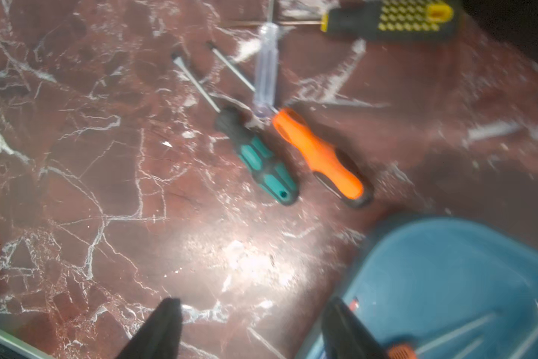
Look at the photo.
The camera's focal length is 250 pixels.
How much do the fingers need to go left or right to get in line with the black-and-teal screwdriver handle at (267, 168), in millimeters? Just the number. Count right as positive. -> +13
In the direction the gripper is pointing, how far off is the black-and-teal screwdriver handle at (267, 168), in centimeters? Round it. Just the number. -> 13
